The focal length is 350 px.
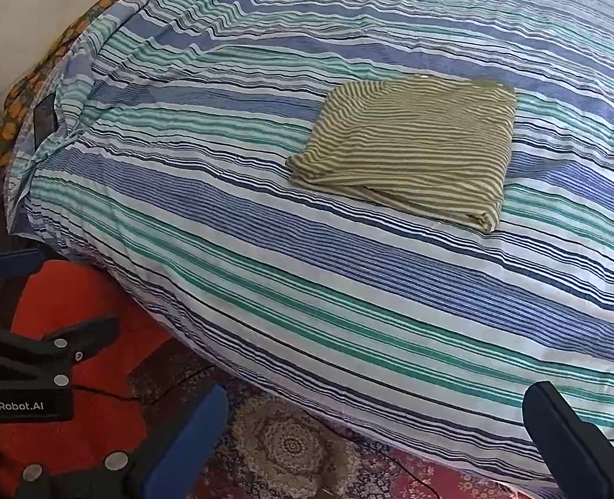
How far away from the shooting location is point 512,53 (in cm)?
49.0

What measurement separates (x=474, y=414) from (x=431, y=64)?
20.64 inches

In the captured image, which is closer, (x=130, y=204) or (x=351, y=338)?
(x=351, y=338)

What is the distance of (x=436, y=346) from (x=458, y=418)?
6.3 centimetres

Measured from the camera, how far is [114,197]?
461mm

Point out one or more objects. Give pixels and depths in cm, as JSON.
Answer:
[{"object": "blue-green striped bedsheet", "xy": [597, 290], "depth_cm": 25.6}]

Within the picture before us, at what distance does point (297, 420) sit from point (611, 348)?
632 millimetres

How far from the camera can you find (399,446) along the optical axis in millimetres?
270

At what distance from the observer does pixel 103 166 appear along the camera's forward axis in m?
0.512

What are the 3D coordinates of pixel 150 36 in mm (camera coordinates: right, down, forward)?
(-416, -530, 701)

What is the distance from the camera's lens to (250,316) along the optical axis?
33.3 centimetres

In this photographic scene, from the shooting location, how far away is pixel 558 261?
28.0 centimetres

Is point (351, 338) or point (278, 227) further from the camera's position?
point (278, 227)

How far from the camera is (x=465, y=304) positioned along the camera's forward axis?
0.279 metres

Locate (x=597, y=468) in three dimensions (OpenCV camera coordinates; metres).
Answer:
(0.065, 0.051, 0.048)

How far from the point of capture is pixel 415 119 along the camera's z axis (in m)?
0.419

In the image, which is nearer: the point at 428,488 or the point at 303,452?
the point at 428,488

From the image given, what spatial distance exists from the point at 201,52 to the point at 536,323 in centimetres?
78.3
